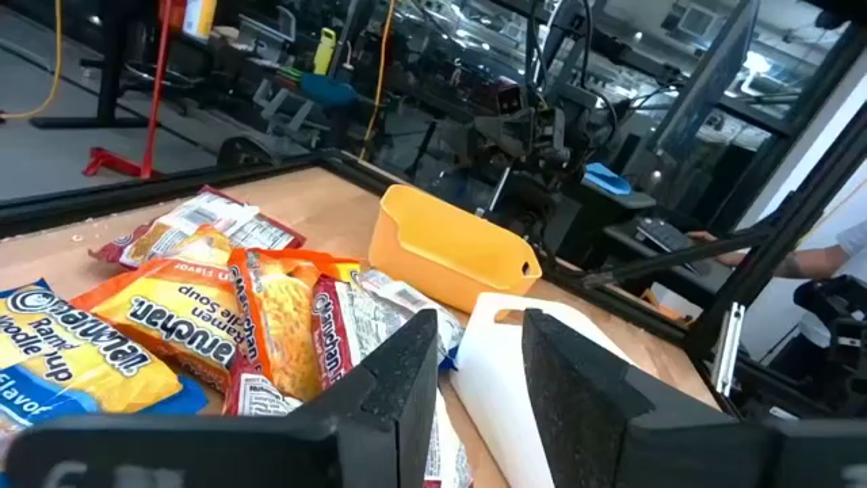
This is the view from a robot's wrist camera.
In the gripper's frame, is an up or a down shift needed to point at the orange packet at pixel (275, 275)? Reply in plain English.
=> In the end effector's frame, the vertical direction toward the orange packet at pixel (275, 275) is down.
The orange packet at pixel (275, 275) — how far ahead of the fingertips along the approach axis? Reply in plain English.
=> The axial distance from the jaws to the orange packet at pixel (275, 275) is 16.7 centimetres.
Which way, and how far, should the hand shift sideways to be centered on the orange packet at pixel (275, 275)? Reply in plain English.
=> The left/right displacement of the orange packet at pixel (275, 275) relative to the tool tip is 11.7 centimetres to the left.
